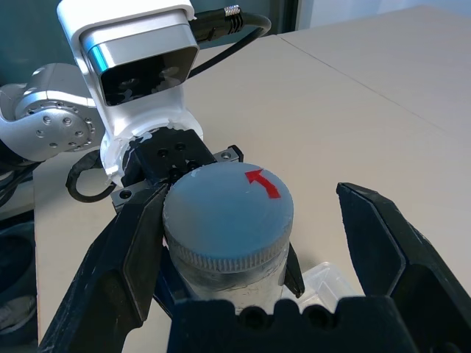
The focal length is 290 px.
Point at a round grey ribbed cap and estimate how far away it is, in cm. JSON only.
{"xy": [228, 216], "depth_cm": 11.0}
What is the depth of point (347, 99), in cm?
55.2
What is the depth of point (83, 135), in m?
0.21
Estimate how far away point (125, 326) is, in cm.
7.8
